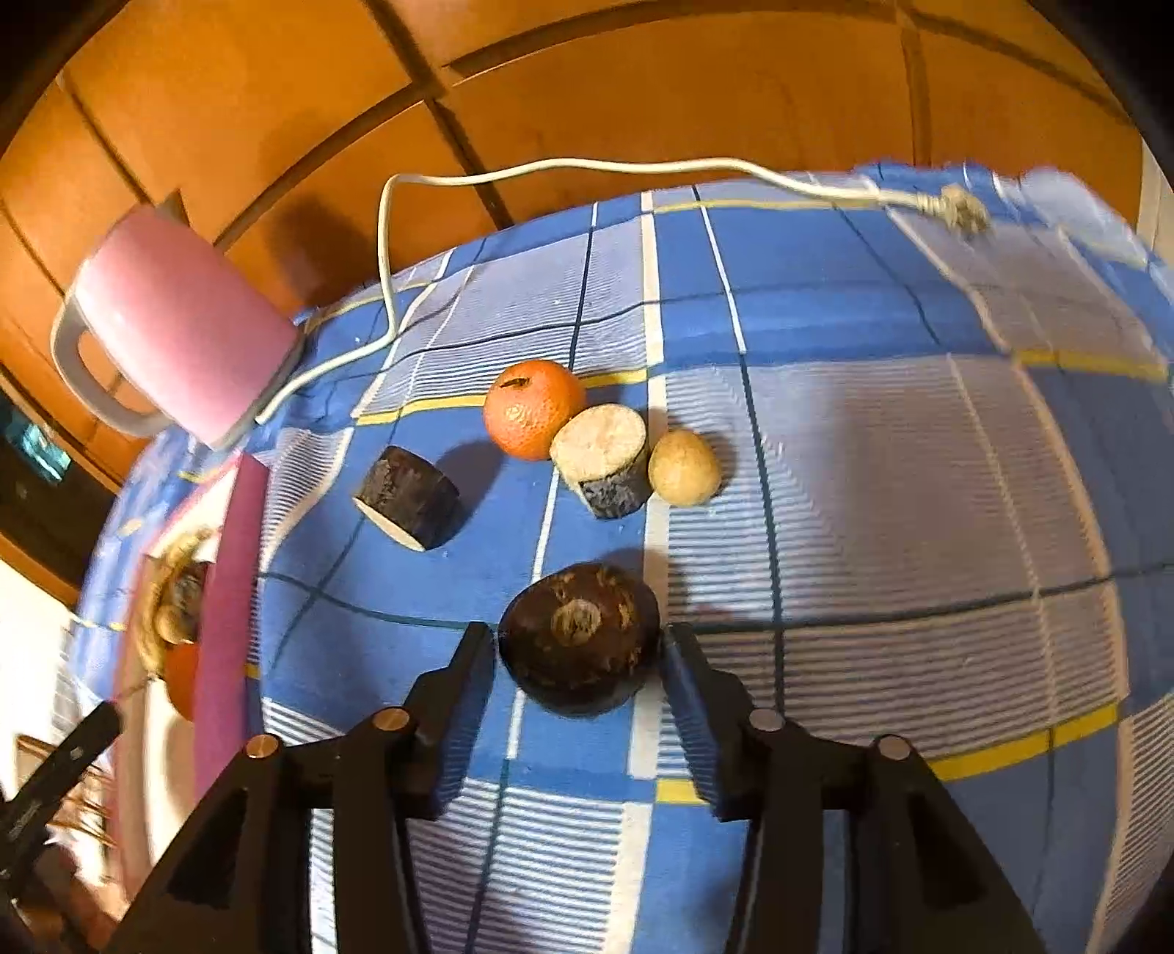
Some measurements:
**For moving the orange near (x=532, y=398) to the dark round fruit near (x=580, y=634), state the direction in the image: up or down.**
down

**Based on the image, is the dark round fruit near (x=580, y=634) less than 0.02 meters across? True or false?**
false

